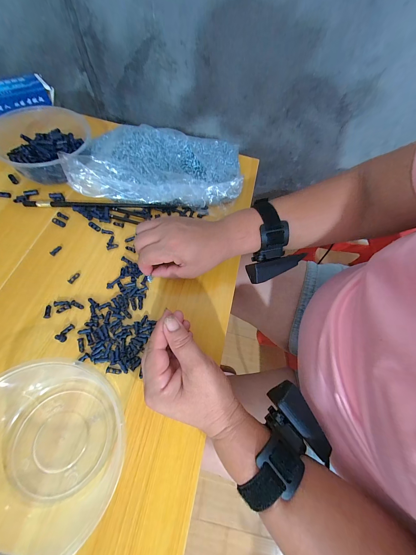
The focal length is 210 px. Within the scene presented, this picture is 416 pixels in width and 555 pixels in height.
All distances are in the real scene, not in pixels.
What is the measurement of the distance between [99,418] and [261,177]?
2.927 feet

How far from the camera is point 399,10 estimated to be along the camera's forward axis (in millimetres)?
470

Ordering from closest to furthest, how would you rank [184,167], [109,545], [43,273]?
[109,545], [43,273], [184,167]

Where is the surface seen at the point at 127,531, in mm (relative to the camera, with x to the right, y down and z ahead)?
(-74, 234, 197)

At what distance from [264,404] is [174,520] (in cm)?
17.1

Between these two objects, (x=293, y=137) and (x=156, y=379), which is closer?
(x=156, y=379)

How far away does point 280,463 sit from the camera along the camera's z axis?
0.183 meters

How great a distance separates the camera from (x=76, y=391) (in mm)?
238

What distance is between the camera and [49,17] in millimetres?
540

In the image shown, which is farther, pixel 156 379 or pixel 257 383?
pixel 257 383

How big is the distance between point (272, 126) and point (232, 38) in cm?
24.7

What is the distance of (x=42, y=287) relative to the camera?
11.05 inches

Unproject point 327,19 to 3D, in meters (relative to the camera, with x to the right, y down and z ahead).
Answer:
(0.280, -0.604, 0.503)

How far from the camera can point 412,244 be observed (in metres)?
0.182

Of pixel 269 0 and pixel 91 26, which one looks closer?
pixel 269 0

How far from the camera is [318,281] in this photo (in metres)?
0.392

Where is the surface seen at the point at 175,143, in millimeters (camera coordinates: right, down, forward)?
(-59, -244, 390)

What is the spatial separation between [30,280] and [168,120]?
739 mm

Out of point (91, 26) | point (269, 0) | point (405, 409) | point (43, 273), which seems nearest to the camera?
point (405, 409)

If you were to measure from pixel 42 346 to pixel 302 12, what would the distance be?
836 millimetres

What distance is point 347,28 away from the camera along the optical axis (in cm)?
51.0

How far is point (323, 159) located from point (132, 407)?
909 millimetres

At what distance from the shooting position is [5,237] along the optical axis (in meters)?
0.311
